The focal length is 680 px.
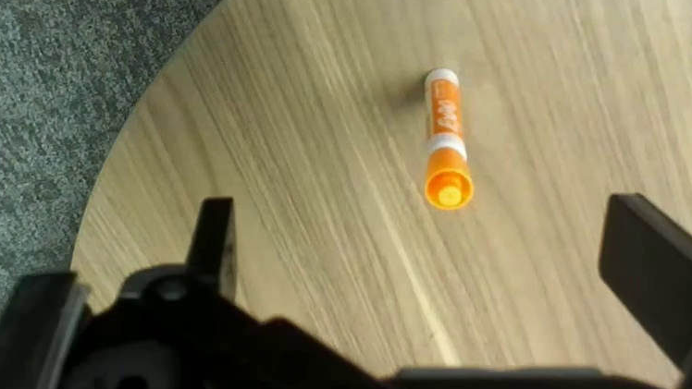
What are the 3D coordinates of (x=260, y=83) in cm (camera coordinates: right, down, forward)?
(-5.1, -6.5, 39.4)

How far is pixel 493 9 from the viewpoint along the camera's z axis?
0.355 m

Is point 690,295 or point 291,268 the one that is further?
point 291,268

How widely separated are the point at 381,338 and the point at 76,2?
0.974m

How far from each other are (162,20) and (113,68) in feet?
0.473

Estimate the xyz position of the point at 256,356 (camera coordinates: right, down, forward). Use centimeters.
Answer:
(-1.2, 2.1, 9.0)

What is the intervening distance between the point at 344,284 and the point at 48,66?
1020 millimetres

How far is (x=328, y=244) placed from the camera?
44.4 cm

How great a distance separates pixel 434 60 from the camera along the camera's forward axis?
1.224ft

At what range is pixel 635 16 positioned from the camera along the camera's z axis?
0.347 metres

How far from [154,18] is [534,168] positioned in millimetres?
954

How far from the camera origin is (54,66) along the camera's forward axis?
1252 millimetres

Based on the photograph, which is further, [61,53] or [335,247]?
[61,53]

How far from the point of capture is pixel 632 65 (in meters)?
0.360

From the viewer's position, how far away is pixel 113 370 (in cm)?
11.2

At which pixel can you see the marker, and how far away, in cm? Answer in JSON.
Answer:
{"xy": [447, 118], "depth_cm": 32.6}

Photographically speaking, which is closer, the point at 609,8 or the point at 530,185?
the point at 609,8

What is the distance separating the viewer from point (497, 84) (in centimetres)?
37.5
